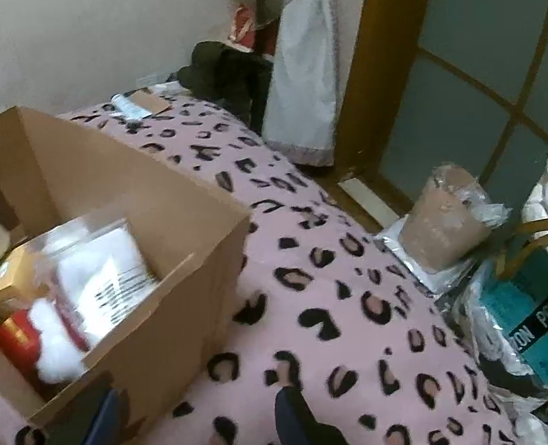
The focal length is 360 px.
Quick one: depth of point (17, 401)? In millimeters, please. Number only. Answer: 100
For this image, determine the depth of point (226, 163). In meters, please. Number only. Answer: 0.48
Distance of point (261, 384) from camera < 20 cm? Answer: Nope.
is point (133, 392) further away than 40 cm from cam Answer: Nope.
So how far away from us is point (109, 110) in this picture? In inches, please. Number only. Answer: 23
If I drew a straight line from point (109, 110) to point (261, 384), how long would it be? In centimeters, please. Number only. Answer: 56
